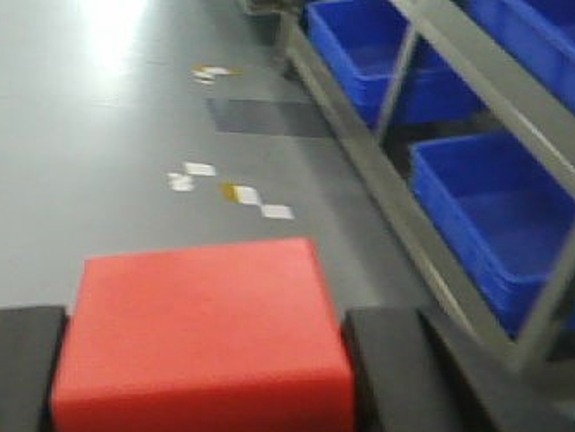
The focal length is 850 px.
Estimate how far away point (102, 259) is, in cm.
11.6
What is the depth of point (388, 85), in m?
1.950
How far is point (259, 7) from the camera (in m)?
2.508
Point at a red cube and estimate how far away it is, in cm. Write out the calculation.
Location: (204, 396)
Endpoints: (54, 412), (352, 407)
Size in pixels = √((352 − 54)² + (412 − 407)²) = 298 px
True size ≈ 3.2 cm
Depth = focal length × true size ÷ size in pixels = 850 × 3.2 ÷ 298 = 9.1 cm
